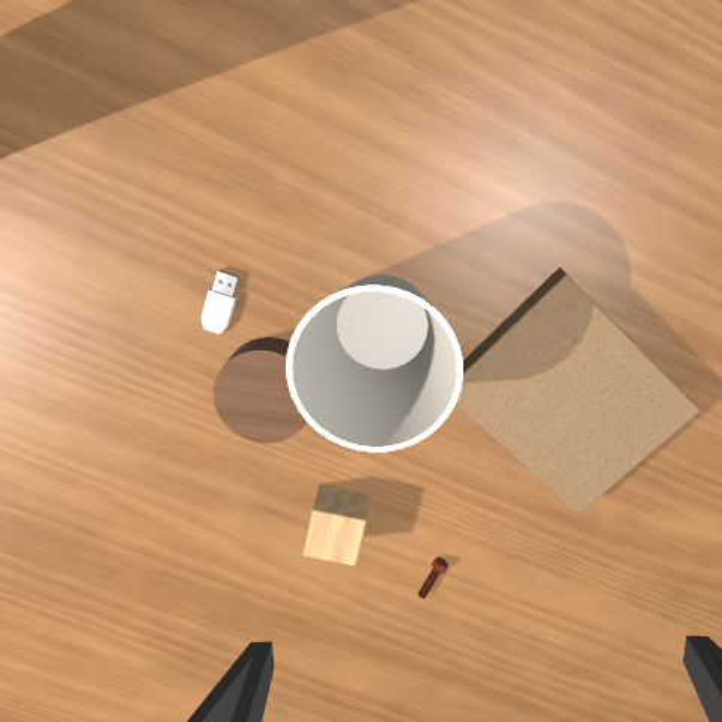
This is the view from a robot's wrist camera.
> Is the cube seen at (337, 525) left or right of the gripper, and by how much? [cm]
Should be 5.8cm to the left.
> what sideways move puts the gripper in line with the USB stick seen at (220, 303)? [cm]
12.3cm to the left, roughly.
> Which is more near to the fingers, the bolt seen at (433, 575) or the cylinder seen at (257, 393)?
I'd say the cylinder.
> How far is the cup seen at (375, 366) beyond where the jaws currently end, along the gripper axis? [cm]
I'd say 29.3cm.
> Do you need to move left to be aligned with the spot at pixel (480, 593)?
No
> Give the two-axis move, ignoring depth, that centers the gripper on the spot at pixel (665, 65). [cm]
About 11.9cm to the right and 11.7cm up.
